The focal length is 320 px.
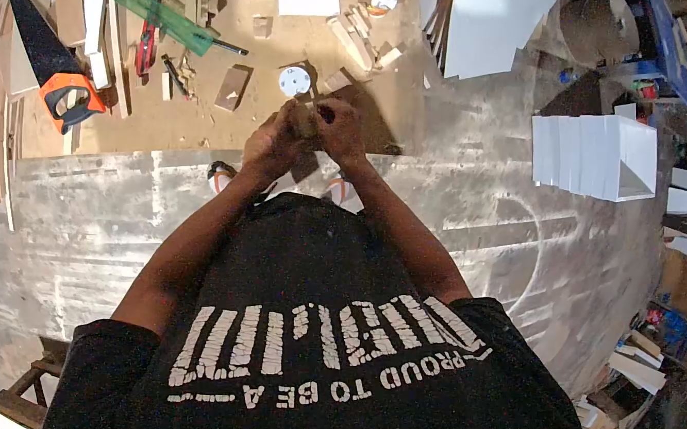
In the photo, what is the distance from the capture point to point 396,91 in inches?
23.98

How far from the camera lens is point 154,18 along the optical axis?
453 mm

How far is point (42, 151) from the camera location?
471 millimetres

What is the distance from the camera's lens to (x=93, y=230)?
49.20 inches

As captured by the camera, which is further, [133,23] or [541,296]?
[541,296]

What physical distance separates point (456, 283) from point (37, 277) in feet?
7.595

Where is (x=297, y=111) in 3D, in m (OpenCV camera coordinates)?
(-0.076, -0.179, 0.529)

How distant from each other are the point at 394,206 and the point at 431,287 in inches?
5.90

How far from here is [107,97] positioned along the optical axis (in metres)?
0.466

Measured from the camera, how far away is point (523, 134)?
1.719 m

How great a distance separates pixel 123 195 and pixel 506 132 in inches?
83.13

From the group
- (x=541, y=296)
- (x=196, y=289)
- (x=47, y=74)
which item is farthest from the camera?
(x=541, y=296)

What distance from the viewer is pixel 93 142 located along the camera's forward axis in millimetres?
481

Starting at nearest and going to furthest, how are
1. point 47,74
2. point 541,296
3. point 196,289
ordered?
1. point 196,289
2. point 47,74
3. point 541,296

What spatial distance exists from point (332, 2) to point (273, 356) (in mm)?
622

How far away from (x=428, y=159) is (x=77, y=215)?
181.6 centimetres

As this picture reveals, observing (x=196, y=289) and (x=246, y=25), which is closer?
(x=196, y=289)

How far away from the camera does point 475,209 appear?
5.375ft

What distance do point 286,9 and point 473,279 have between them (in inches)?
66.58

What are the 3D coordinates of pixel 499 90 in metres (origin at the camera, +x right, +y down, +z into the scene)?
(0.905, -0.672, 1.532)

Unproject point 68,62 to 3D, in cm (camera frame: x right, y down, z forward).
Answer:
(-54.3, -31.5, 40.5)

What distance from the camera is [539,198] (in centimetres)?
171.1
